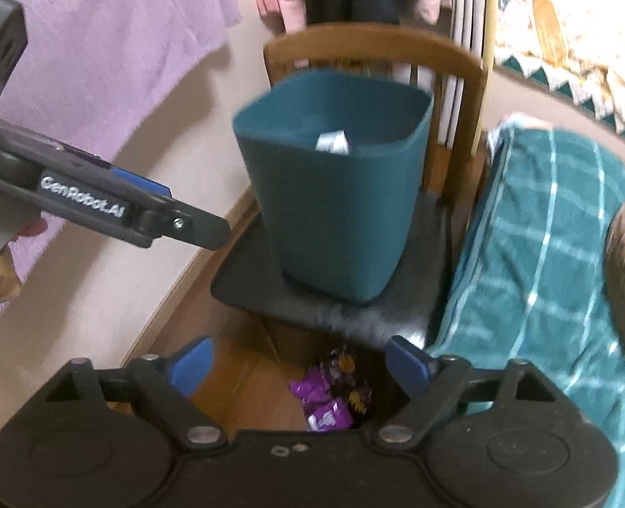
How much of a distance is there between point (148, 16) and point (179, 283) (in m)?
0.865

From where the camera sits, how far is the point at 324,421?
0.752m

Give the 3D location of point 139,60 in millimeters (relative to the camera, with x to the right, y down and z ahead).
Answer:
(-362, -415, 526)

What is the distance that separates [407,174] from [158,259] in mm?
872

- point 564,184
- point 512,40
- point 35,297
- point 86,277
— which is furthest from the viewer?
point 512,40

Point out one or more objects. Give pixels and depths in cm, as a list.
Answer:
- purple wrapper (334, 415): 75.1 cm

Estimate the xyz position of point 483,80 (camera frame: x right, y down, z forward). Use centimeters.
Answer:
(30.2, -30.7, 45.5)

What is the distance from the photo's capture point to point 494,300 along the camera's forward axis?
0.403 meters

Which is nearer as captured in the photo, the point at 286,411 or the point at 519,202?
the point at 519,202

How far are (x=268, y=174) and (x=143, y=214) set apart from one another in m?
0.252

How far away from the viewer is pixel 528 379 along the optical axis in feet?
0.246

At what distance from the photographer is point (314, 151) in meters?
0.303

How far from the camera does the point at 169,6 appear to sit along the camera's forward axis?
1.693ft

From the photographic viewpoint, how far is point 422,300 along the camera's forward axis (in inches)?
20.35

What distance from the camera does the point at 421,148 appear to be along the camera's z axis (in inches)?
13.37

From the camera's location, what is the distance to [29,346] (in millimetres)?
554

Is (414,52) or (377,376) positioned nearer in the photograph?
(414,52)

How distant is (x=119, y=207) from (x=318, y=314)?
1.434 ft
